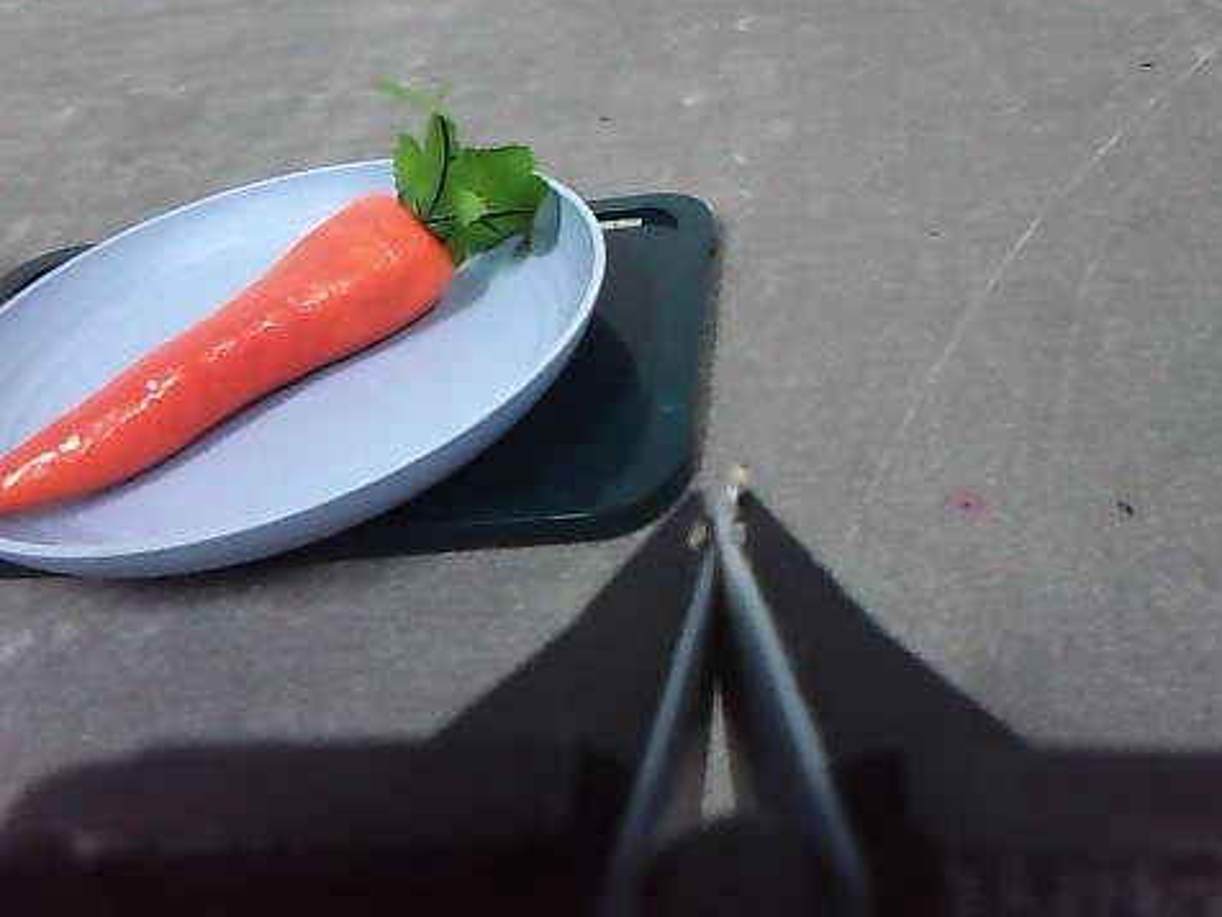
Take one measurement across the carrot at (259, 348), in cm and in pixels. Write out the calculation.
True size ≈ 15.8 cm
Edges: (76, 497), (509, 147)
Size in pixels = √((509 - 76)² + (497 - 147)²) = 557 px
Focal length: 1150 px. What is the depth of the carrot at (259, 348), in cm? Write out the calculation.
Depth = focal length × true size / size in pixels = 1150 × 15.8 / 557 = 32.6 cm
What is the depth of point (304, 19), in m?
0.658
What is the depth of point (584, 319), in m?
0.312
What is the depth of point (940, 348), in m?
0.335
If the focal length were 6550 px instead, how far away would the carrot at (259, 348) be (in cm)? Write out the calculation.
Depth = focal length × true size / size in pixels = 6550 × 15.8 / 557 = 185.8 cm
